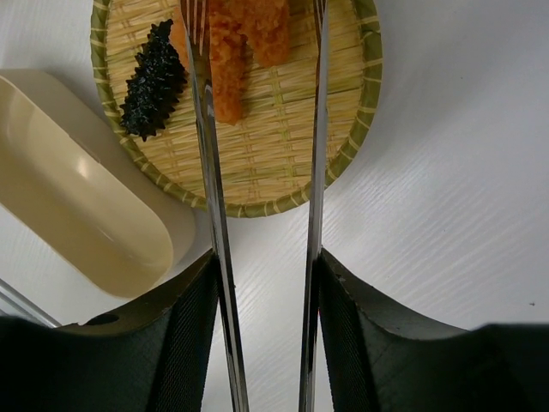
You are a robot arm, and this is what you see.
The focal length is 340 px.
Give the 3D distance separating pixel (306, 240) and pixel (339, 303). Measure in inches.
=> Somewhere around 6.1 inches.
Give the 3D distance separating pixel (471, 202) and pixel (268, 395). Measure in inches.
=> Somewhere around 10.5 inches.
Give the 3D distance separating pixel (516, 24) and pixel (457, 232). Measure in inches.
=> Somewhere around 4.7 inches.
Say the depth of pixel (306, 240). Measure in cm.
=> Looks like 25.1 centimeters.
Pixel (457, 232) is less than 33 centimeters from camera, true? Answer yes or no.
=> yes
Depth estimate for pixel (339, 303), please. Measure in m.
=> Roughly 0.097 meters.
